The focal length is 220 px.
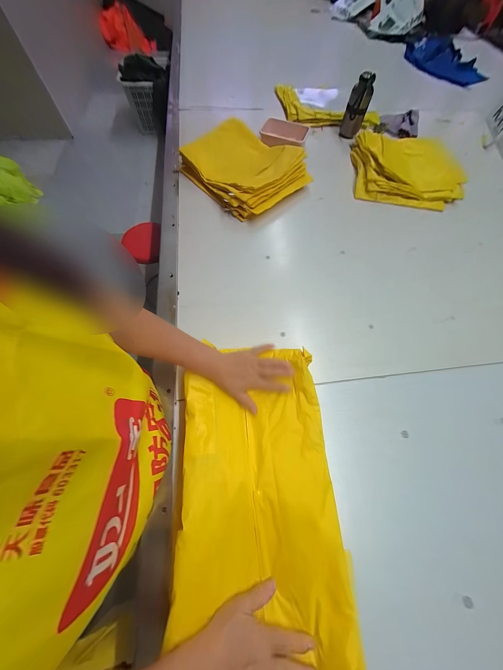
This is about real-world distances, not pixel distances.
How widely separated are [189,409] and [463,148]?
5.255 ft

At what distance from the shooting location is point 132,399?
0.241 meters

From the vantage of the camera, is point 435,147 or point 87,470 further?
point 435,147

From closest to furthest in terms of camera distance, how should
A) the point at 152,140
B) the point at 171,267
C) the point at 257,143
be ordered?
the point at 171,267 < the point at 257,143 < the point at 152,140

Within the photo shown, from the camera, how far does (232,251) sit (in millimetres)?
642

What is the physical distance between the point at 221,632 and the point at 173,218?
849mm

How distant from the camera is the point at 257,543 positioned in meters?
0.339

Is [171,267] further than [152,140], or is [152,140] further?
[152,140]

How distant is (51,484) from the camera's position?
155 mm

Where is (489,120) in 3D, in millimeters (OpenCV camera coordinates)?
(1076, -971, 987)

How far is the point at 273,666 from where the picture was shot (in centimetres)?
28.1

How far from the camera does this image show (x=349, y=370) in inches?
19.77

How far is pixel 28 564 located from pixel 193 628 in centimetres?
28.0

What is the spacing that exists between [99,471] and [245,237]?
1.999 ft

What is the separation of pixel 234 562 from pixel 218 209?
0.820 meters

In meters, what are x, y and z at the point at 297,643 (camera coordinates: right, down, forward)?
(0.062, 0.417, 0.296)

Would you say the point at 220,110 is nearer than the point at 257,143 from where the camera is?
No

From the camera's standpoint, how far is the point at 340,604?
0.980ft

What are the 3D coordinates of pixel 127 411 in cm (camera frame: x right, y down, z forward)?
(-13.0, 8.0, 22.9)

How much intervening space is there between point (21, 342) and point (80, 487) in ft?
0.394

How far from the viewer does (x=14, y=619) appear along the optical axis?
13.0 centimetres

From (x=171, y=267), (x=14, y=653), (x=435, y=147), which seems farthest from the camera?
(x=435, y=147)

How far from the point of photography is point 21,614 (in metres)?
0.133
